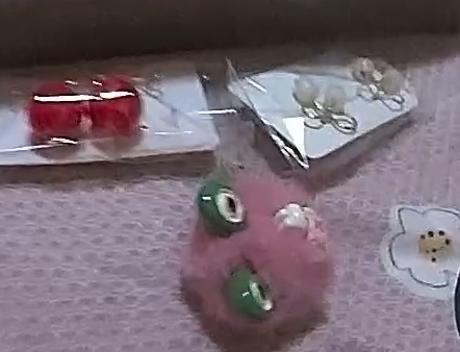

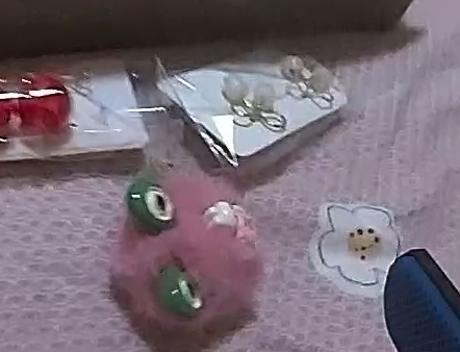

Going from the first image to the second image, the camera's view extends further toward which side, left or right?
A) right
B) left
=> A) right
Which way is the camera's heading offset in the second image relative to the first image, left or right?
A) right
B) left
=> A) right
